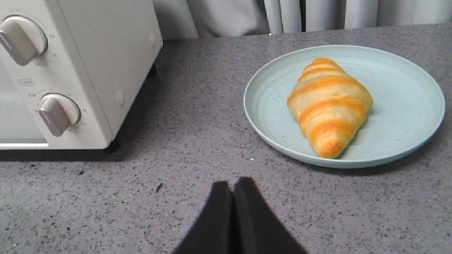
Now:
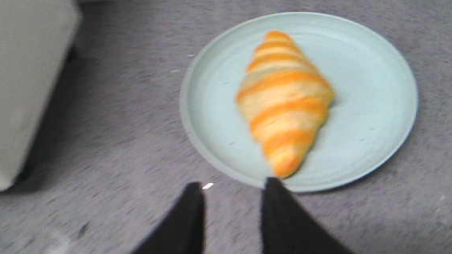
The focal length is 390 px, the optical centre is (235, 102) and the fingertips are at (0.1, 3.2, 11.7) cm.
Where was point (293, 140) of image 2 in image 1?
[336, 127]
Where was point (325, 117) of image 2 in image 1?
[364, 119]
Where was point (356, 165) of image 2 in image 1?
[392, 154]
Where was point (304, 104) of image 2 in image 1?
[347, 102]
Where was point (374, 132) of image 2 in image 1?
[408, 134]
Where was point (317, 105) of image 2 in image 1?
[358, 105]
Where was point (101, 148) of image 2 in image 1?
[174, 135]
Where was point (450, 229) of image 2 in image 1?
out of view
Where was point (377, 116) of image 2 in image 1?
[411, 123]
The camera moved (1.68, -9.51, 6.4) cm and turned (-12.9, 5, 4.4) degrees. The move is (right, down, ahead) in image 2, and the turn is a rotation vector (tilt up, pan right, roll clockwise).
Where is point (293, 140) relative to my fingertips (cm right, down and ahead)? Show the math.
Match in image 1: (336, 127)
Lens distortion: small
Corrected for the turn = (336, 127) rotated by (12.9, -5, -4.4) degrees = (300, 32)
Shift in y = 32 - 140 = -108 px
Pixels from centre = 32 - 102 = -70 px
Depth = (focal length * move down - pixels from centre * move ahead) / shift = (390 * (-9.51) - (-70) * 6.4) / (-108) = (-3708.9 - (-448)) / (-108) = -3260.9 / (-108) = 30.2 cm
Right of the camera = (x - centre x) * depth / focal length = (293 - 235) * 30.2 / 390 = 4.5 cm
Down from the camera = (y - centre y) * depth / focal length = (140 - 102) * 30.2 / 390 = 2.9 cm
From the fingertips = (right, down, depth) - fingertips = (4.5, 2.9, 30.2) - (0.1, 3.2, 11.7) = (4.4, -0.3, 18.5) cm
Is that point where the fingertips would close? no
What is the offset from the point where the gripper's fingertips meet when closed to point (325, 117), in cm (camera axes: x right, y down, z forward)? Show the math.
Match in image 1: (364, 119)
Lens distortion: small
Corrected for the turn = (364, 119) rotated by (12.9, -5, -4.4) degrees = (327, 22)
Shift in y = 22 - 117 = -95 px
Pixels from centre = 22 - 102 = -80 px
Depth = (focal length * move down - pixels from centre * move ahead) / shift = (390 * (-9.51) - (-80) * 6.4) / (-95) = (-3708.9 - (-512)) / (-95) = -3196.9 / (-95) = 33.7 cm
Right of the camera = (x - centre x) * depth / focal length = (325 - 235) * 33.7 / 390 = 7.8 cm
Down from the camera = (y - centre y) * depth / focal length = (117 - 102) * 33.7 / 390 = 1.3 cm
From the fingertips = (right, down, depth) - fingertips = (7.8, 1.3, 33.7) - (0.1, 3.2, 11.7) = (7.7, -1.9, 22.0) cm
Is that point where the fingertips would close? no
